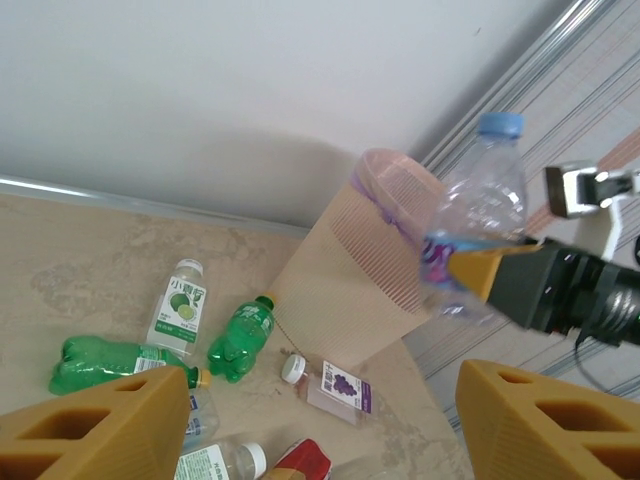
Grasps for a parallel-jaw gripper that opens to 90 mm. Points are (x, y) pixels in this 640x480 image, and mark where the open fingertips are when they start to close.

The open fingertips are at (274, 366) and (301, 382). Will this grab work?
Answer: Yes

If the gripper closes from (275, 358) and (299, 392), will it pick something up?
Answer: Yes

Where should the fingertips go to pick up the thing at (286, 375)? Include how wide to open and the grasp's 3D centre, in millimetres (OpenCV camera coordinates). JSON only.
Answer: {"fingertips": [[273, 366], [302, 379]], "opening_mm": 51, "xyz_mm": [-41, 202, 581]}

